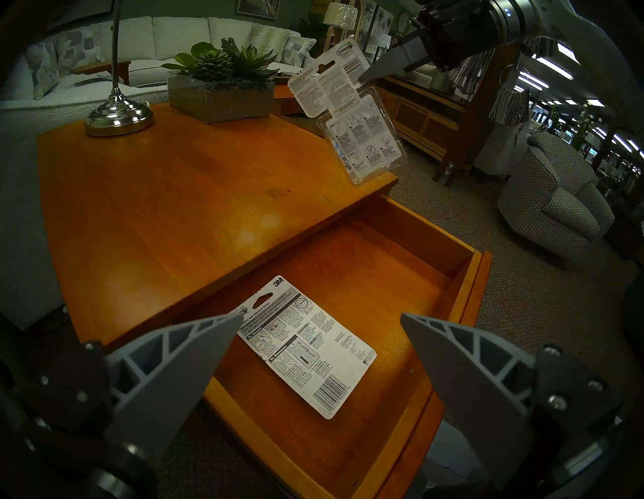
Of the surface at (396, 375) and the surface at (316, 9), the one in front from the camera's view is the surface at (396, 375).
The surface at (455, 464) has a depth from the camera of 0.551 m.
Looking through the camera, the surface at (153, 401) is about 0.057 m away.
distance from the surface at (396, 375) to the surface at (189, 191) is roughly 0.367 m
